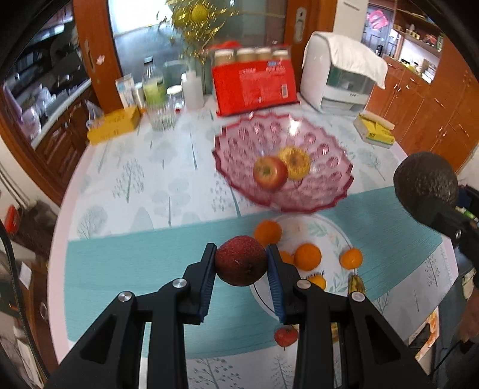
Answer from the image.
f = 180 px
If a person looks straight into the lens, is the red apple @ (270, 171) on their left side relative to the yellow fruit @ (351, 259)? No
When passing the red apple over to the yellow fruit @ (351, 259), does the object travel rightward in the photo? Yes
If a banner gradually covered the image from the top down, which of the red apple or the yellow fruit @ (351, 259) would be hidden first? The red apple
